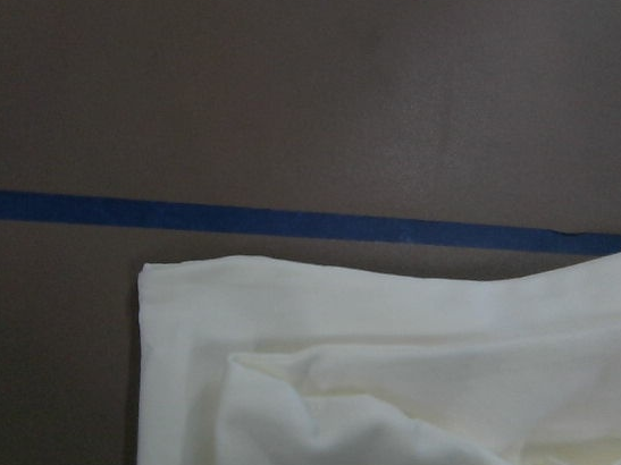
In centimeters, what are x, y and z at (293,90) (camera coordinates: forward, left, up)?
(21.0, 0.7, 5.7)

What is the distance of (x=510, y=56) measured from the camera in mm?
239

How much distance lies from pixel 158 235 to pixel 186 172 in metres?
0.025

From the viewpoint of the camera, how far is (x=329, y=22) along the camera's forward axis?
0.224 metres

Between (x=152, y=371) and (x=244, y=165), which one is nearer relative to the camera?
(x=152, y=371)

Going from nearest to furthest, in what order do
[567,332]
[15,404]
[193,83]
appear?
[15,404] → [567,332] → [193,83]

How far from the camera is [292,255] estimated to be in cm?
18.7

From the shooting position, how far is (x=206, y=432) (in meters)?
0.158

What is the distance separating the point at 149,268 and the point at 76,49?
0.297 feet

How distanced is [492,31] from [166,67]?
0.148 metres

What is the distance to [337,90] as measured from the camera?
21.4 centimetres

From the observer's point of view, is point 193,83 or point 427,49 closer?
point 193,83

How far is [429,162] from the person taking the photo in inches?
8.28

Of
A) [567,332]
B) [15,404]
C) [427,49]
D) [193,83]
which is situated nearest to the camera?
[15,404]

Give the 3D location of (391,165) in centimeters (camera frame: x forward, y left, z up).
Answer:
(20.7, -3.2, 2.7)

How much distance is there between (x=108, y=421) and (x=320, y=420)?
0.208 feet

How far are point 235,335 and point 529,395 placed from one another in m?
0.098

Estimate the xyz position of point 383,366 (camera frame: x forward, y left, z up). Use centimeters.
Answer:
(16.8, -2.3, -4.3)

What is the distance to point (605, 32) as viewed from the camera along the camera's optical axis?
0.258 m

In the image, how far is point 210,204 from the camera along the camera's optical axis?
188 mm

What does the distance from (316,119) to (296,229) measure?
0.047 m

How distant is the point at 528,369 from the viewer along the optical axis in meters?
0.175
